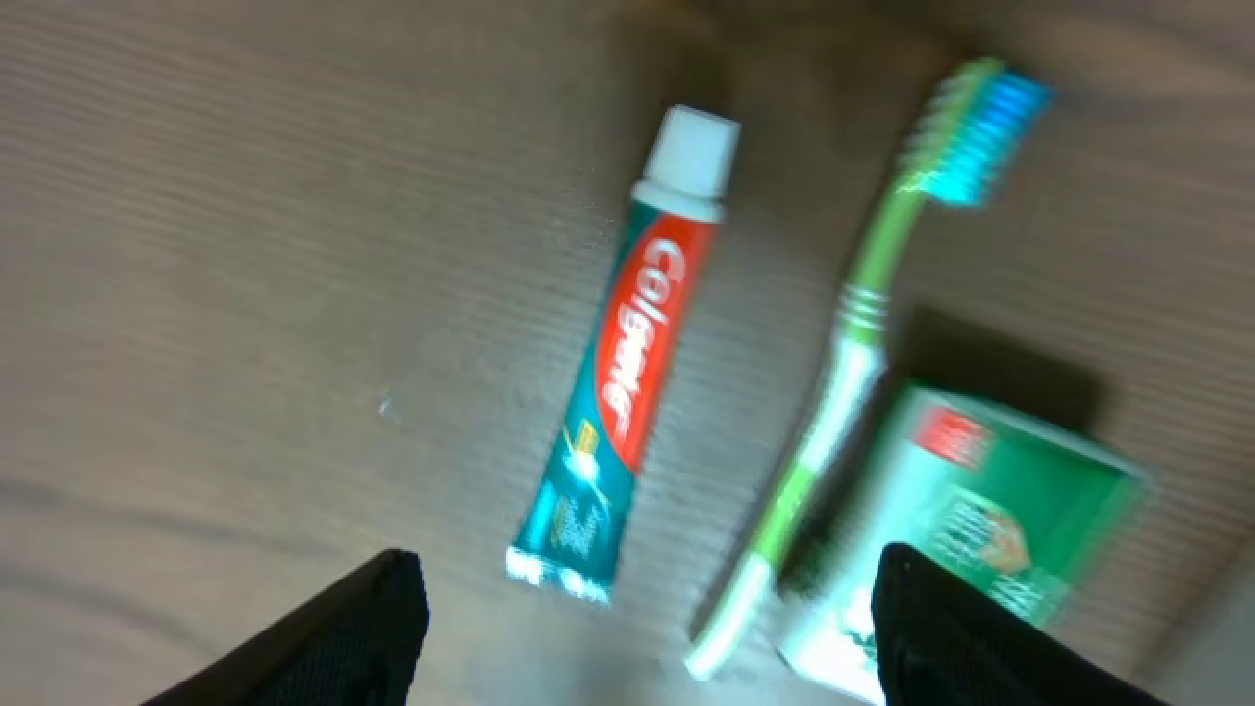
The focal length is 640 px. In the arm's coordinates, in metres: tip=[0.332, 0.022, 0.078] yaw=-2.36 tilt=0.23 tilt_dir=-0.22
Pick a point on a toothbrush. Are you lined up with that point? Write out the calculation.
Toothbrush: pixel (987, 104)
Going straight down, the gripper lands at: (668, 394)
Offset right in the picture: about 0.070 m
Offset up in the picture: about 0.075 m
Picture right, in the arm's axes = (cos(yaw), sin(yaw)) = (cos(-2.36), sin(-2.36)) = (-0.710, -0.704)
Picture up, in the arm's axes = (-sin(yaw), cos(yaw)) = (0.704, -0.710)
Move = offset right * picture right + offset up * picture up = 0.070 * (-0.710, -0.704) + 0.075 * (0.704, -0.710) = (0.003, -0.103) m
Goal = tip + move = (0.332, 0.022) + (0.003, -0.103) = (0.335, -0.081) m
Length of the move = sqrt(0.003^2 + (-0.103)^2) = 0.103 m
Lined up (within 0.02 m)? 0.103 >= 0.02, so no
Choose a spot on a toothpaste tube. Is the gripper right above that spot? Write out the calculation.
Toothpaste tube: pixel (563, 550)
Going straight down, the gripper lands at: (668, 394)
Offset right in the picture: about -0.030 m
Offset up in the picture: about -0.049 m
Picture right, in the arm's axes = (cos(yaw), sin(yaw)) = (cos(-2.36), sin(-2.36)) = (-0.710, -0.704)
Picture up, in the arm's axes = (-sin(yaw), cos(yaw)) = (0.704, -0.710)
Move = offset right * picture right + offset up * picture up = -0.030 * (-0.710, -0.704) + (-0.049) * (0.704, -0.710) = (-0.013, 0.056) m
Goal = tip + move = (0.332, 0.022) + (-0.013, 0.056) = (0.319, 0.078) m
Length of the move = sqrt((-0.013)^2 + 0.056^2) = 0.057 m
Lined up (within 0.02 m)? 0.057 >= 0.02, so no
